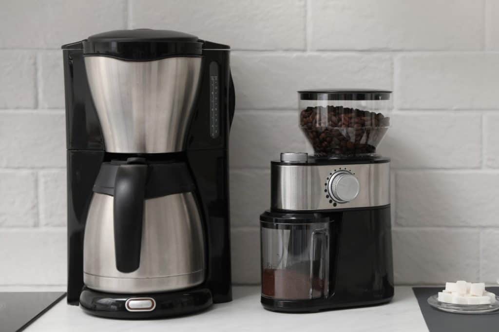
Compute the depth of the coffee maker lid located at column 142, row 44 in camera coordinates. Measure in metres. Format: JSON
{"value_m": 1.23}

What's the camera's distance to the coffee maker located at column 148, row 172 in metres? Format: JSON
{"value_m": 1.25}

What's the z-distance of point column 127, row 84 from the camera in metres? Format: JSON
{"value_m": 1.24}

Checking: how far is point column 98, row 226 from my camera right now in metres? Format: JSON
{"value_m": 1.27}

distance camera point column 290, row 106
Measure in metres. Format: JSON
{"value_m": 1.47}

